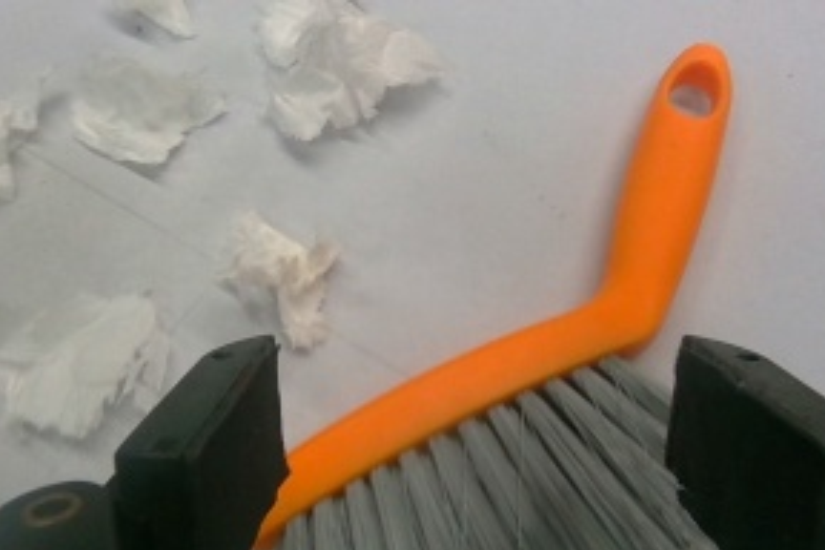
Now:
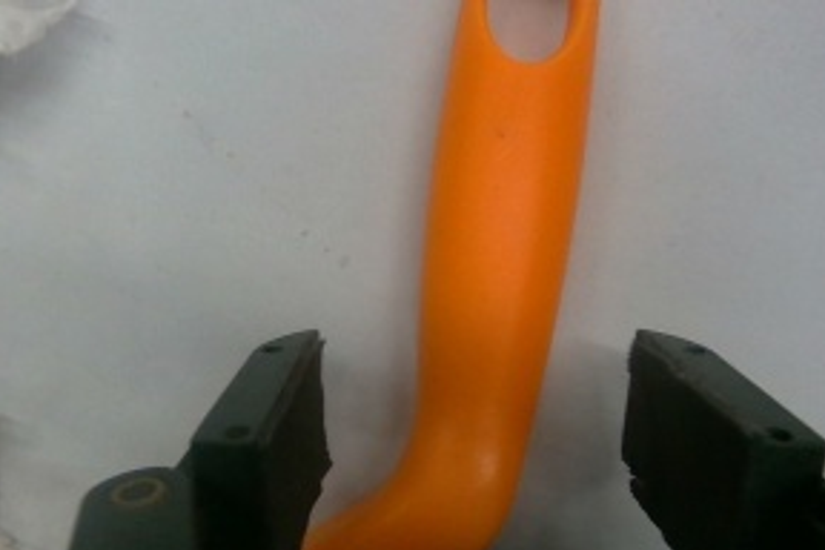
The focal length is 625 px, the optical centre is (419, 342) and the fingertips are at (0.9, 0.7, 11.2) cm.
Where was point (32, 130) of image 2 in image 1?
[396, 129]
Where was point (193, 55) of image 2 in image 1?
[493, 109]
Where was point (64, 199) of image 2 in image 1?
[405, 161]
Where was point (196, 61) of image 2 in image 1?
[495, 111]
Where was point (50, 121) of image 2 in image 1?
[406, 127]
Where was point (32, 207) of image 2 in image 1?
[386, 162]
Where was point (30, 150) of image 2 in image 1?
[392, 137]
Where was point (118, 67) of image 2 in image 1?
[451, 109]
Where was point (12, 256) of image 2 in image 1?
[368, 183]
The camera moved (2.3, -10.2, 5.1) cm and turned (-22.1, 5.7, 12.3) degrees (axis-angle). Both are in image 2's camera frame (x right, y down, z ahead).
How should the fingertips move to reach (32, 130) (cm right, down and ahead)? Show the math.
Match in image 1: (396, 129)
Lens distortion: small
Corrected for the turn = (396, 129) rotated by (22.1, -5.7, -12.3) degrees = (231, -182)
Shift in y = -182 - 130 = -312 px
Pixels from centre = -182 - 342 = -524 px
Depth = (focal length * move down - pixels from centre * move ahead) / shift = (625 * (-10.2) - (-524) * 5.1) / (-312) = (-6375 - (-2672.4)) / (-312) = -3702.6 / (-312) = 11.9 cm
Right of the camera = (x - centre x) * depth / focal length = (32 - 419) * 11.9 / 625 = -7.4 cm
Down from the camera = (y - centre y) * depth / focal length = (130 - 342) * 11.9 / 625 = -4.0 cm
From the fingertips = (right, down, depth) - fingertips = (-7.4, -4.0, 11.9) - (0.9, 0.7, 11.2) = (-8.3, -4.7, 0.7) cm
Between the fingers? no
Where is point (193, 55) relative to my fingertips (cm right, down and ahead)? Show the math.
Match in image 1: (493, 109)
Lens distortion: small
Corrected for the turn = (493, 109) rotated by (22.1, -5.7, -12.3) degrees = (346, -236)
Shift in y = -236 - 55 = -291 px
Pixels from centre = -236 - 342 = -578 px
Depth = (focal length * move down - pixels from centre * move ahead) / shift = (625 * (-10.2) - (-578) * 5.1) / (-291) = (-6375 - (-2947.8)) / (-291) = -3427.2 / (-291) = 11.8 cm
Right of the camera = (x - centre x) * depth / focal length = (193 - 419) * 11.8 / 625 = -4.3 cm
Down from the camera = (y - centre y) * depth / focal length = (55 - 342) * 11.8 / 625 = -5.4 cm
From the fingertips = (right, down, depth) - fingertips = (-4.3, -5.4, 11.8) - (0.9, 0.7, 11.2) = (-5.2, -6.1, 0.6) cm
Between the fingers? no
